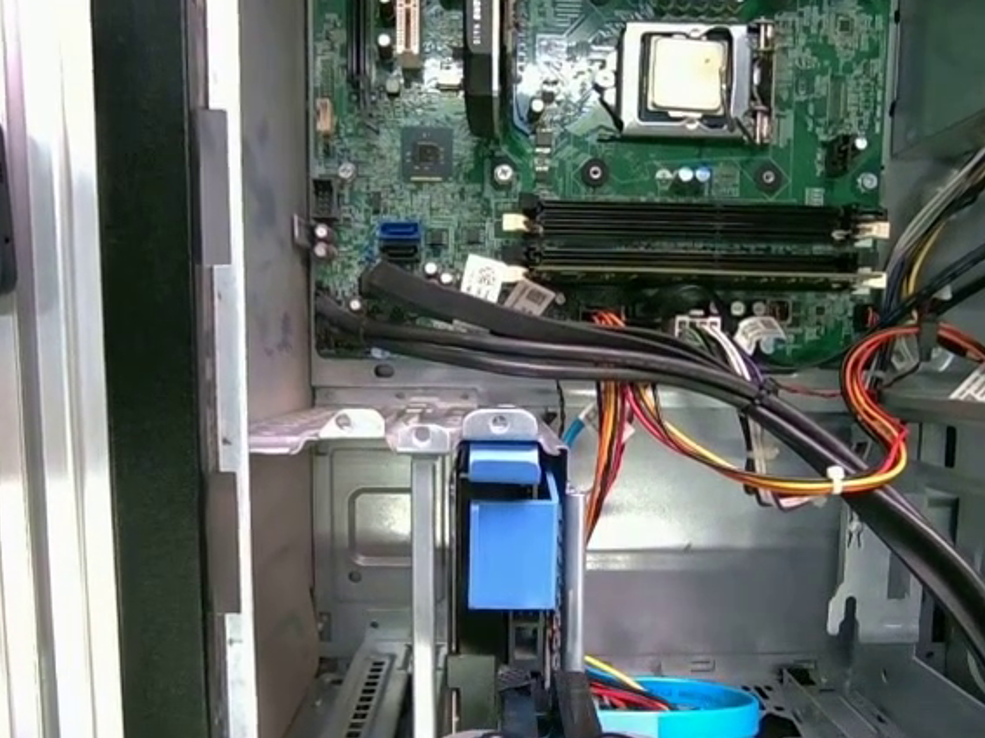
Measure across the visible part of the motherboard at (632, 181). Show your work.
Physical span ≈ 24.0 cm
Edge pixels: (312, 181), (877, 181)
Span in pixels = 877 - 312 = 565 px
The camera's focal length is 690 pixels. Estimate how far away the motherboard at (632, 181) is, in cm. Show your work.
Depth = focal length × physical span / span in pixels = 690 × 24.0 / 565 = 29.3 cm
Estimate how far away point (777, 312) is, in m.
0.292
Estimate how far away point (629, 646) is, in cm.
32.7
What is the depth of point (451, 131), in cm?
28.8
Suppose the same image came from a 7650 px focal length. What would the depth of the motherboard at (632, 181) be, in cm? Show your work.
Depth = focal length × physical span / span in pixels = 7650 × 24.0 / 565 = 325.0 cm
